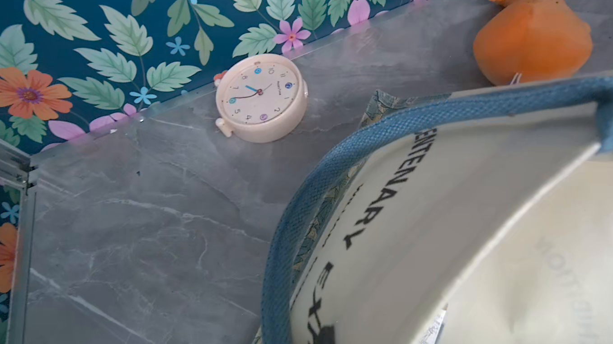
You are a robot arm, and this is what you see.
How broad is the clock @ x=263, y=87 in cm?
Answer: About 13.0 centimeters.
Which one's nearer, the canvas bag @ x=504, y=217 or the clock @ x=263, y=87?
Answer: The canvas bag, I think.
